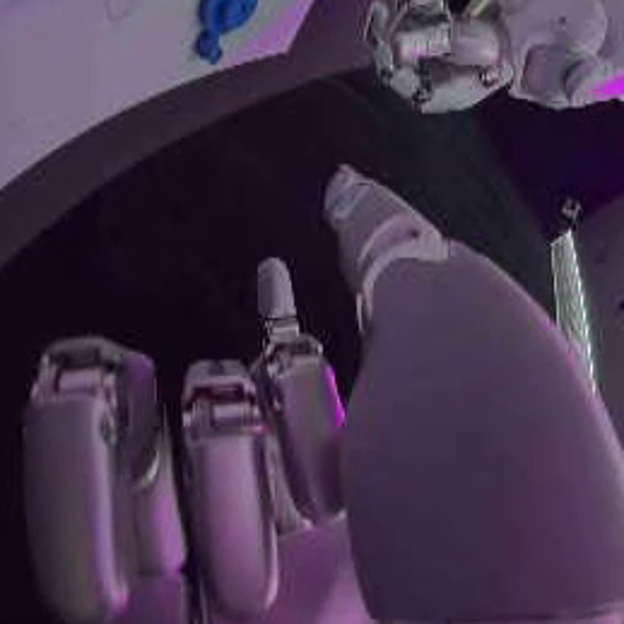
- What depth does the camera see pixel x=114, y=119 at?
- 24.7 centimeters.
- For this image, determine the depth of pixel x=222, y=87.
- 35.9 centimeters.
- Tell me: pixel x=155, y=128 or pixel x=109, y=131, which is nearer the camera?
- Pixel x=109, y=131.
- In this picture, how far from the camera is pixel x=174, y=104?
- 30.8 centimeters.
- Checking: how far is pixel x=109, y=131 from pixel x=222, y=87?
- 15.6 centimeters.
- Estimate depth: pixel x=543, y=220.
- 234.0 centimeters.
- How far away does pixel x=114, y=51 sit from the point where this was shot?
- 18.5 centimeters.
